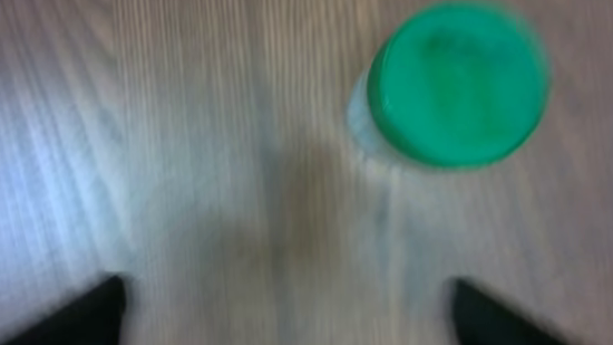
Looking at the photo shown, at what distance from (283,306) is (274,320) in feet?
0.033

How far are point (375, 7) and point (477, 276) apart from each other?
0.176m

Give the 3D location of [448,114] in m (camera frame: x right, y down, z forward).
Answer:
(0.054, -0.022, 0.137)

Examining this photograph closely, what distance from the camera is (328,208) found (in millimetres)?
220

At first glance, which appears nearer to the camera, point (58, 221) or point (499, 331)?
point (499, 331)

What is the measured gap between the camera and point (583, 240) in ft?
0.741

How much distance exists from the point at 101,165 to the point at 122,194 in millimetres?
22

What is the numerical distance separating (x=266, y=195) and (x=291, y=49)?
90mm

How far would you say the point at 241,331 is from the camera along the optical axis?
218mm

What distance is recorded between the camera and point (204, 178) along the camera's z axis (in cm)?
21.8

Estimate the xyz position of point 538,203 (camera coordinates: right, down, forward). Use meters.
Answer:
(0.142, 0.019, 0.225)

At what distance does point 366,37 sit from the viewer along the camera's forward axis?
22.1cm

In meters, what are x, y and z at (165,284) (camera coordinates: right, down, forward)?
(-0.085, 0.067, 0.217)

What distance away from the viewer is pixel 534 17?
225 mm

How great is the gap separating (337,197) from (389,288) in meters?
0.063

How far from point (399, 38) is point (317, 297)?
0.153m

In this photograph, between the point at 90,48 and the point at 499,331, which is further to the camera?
the point at 90,48

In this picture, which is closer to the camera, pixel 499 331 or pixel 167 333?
pixel 499 331

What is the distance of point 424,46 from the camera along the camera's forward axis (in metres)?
0.138

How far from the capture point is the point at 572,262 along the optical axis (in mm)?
225

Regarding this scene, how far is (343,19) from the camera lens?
0.220 m
